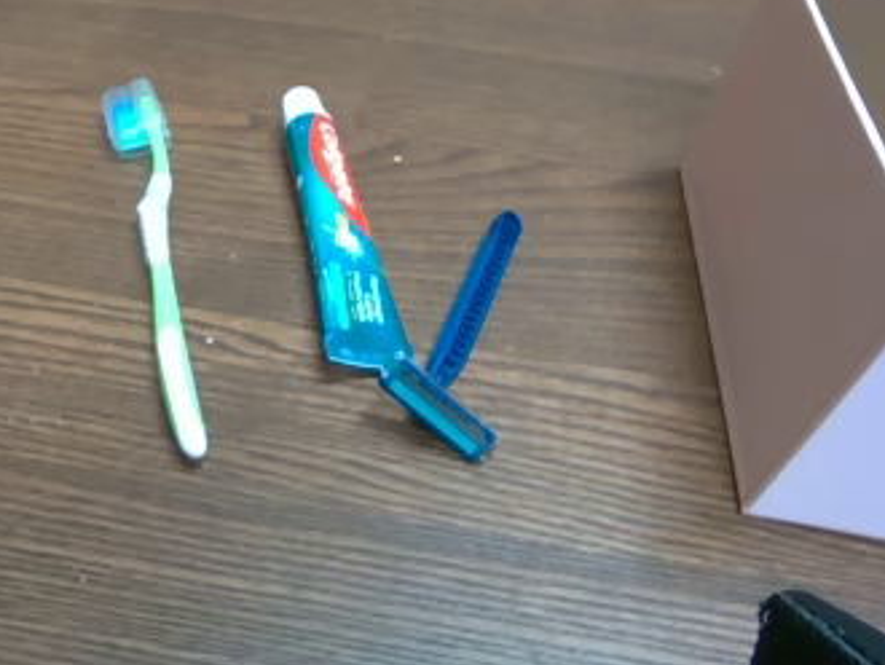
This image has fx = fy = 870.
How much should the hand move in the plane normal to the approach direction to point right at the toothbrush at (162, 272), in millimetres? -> Left by 61 millimetres; down by 51 millimetres
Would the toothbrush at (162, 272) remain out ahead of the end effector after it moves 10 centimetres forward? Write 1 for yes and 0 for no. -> 1
